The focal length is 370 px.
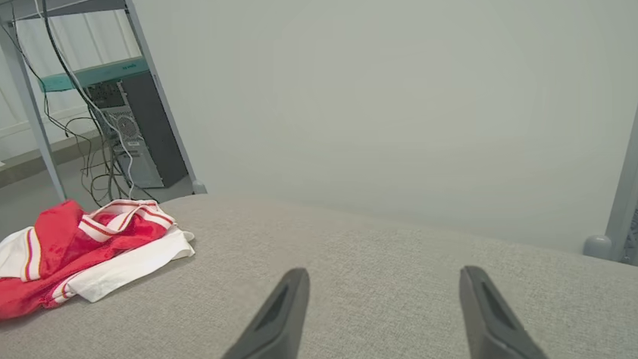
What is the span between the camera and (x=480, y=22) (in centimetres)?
53.5

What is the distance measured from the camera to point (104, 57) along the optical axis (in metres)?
1.98

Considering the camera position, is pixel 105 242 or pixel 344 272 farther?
pixel 105 242

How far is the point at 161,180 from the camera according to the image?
156.9 centimetres

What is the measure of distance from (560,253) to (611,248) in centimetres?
30.1

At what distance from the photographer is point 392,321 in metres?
0.27

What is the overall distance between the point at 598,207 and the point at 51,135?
2.19 meters

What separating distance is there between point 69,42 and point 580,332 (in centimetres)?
208.7

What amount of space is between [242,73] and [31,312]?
22.75 inches

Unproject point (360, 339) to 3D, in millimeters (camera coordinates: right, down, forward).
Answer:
(29, 116, 261)

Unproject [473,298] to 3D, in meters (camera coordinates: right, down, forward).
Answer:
(0.039, 0.030, 0.089)

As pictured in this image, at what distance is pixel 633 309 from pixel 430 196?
1.458 feet

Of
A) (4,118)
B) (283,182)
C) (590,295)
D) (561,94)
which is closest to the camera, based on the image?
(590,295)

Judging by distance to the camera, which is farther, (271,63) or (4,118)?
(4,118)

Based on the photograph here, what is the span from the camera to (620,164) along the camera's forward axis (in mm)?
487

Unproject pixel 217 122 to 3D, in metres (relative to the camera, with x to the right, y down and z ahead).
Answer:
(-0.232, -0.130, 0.930)

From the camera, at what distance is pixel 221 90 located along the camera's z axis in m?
0.88

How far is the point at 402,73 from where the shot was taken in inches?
24.81

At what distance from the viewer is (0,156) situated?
5.895 ft

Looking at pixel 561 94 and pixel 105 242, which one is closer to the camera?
pixel 105 242

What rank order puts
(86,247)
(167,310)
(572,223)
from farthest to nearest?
(572,223) > (86,247) > (167,310)

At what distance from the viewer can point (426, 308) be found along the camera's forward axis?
0.917 ft

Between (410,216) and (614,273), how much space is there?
0.43 m
